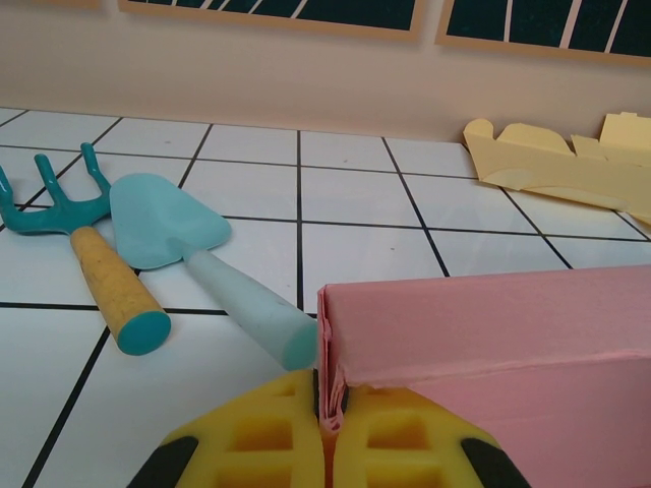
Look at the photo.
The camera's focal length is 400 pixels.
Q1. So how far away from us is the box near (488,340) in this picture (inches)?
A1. Estimated at 3.3 in.

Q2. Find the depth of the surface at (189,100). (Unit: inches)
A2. Depth: 18.9 in.

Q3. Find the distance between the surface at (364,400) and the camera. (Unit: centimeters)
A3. The camera is 7.6 cm from the surface at (364,400).

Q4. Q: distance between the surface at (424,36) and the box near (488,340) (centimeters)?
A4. 46.1 cm

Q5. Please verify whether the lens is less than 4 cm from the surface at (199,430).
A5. no

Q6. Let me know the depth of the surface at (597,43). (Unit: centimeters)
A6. It's roughly 46.9 cm from the lens.

